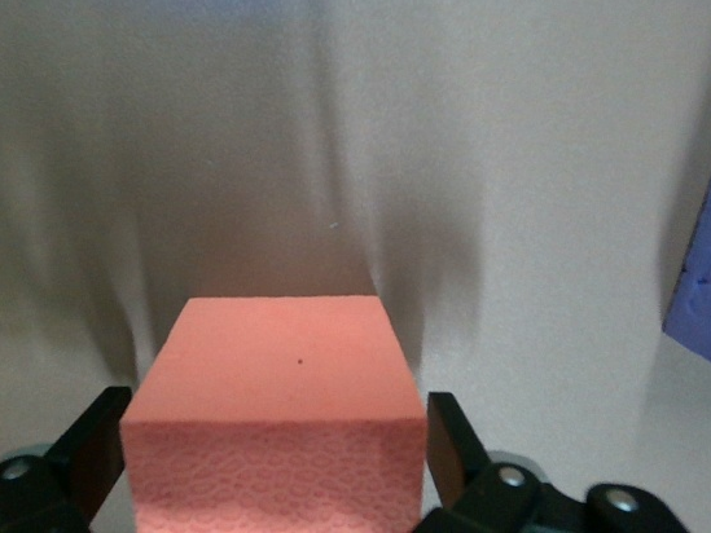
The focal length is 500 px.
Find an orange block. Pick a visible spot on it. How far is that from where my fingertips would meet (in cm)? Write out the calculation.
Where the fingertips would meet: pixel (280, 417), depth ~ 16.4 cm
Orange block: pixel (275, 417), depth ~ 9.8 cm
Ahead = object depth - fingertip depth = 9.8 - 16.4 = -6.6 cm
Right of the fingertips ~ 0.3 cm
Down from the fingertips ~ -2.5 cm
Total distance = sqrt(ahead**2 + right**2 + down**2) = sqrt((-6.6)**2 + 0.3**2 + (-2.5)**2) = 7.1 cm
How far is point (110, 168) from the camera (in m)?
0.141
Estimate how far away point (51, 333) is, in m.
0.154
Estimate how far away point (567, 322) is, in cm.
15.9
